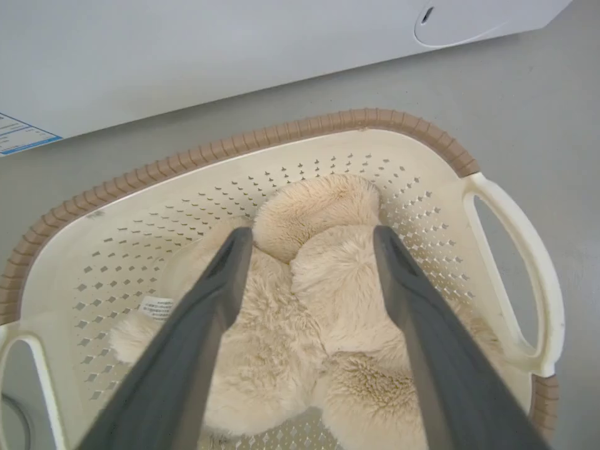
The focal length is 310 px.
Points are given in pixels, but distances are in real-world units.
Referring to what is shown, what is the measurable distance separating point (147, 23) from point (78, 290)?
0.20 m

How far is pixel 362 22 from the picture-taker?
25.6 cm

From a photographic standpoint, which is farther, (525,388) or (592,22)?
(592,22)

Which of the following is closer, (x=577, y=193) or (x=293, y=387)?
(x=293, y=387)

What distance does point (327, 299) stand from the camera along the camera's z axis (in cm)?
21.6

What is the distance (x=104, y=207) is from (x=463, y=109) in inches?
13.94

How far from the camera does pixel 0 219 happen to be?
0.38 m

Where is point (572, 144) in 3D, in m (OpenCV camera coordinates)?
(0.303, -0.089, 0.315)

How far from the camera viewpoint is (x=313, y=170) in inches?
9.74

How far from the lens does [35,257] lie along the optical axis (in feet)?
0.66

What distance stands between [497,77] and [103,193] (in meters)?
0.40

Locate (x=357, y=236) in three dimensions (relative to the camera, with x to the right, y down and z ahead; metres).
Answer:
(0.042, 0.009, 0.227)

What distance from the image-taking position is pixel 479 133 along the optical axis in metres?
0.33

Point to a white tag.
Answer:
[157, 307]

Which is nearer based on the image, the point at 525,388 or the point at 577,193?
the point at 525,388

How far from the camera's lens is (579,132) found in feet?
1.03

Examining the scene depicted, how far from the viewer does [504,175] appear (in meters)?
0.32

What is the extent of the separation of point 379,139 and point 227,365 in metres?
0.18
